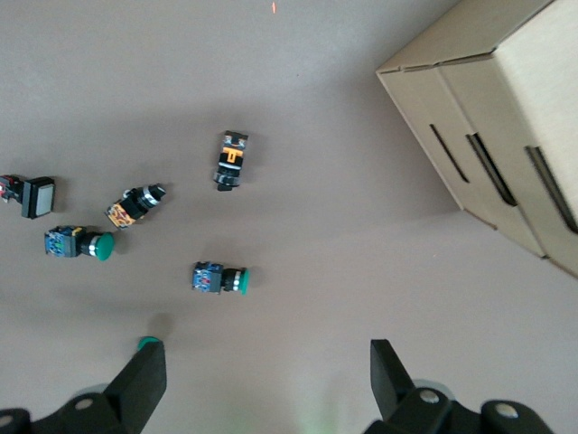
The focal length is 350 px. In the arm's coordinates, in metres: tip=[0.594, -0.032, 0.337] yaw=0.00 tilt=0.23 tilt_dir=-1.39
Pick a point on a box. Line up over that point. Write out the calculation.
Box: at (507, 117)
Going straight down, the gripper lands at: (270, 180)
Gap right in the picture ≈ 0.171 m
Gap up in the picture ≈ 0.094 m
Picture right, in the arm's axes = (cos(yaw), sin(yaw)) = (cos(0.00), sin(0.00)) = (1.000, 0.000)
Picture up, in the arm's axes = (-sin(yaw), cos(yaw)) = (0.000, 1.000)
Move = gap right × picture right + gap up × picture up = 0.171 × (1.000, 0.000) + 0.094 × (0.000, 1.000) = (0.171, 0.094) m
New position = tip + move = (0.594, -0.032) + (0.171, 0.094) = (0.765, 0.062) m
Distance to move = √(0.171² + 0.094²) = 0.195 m
Already lined up (within 0.02 m)? 0.195 ≥ 0.02, so no
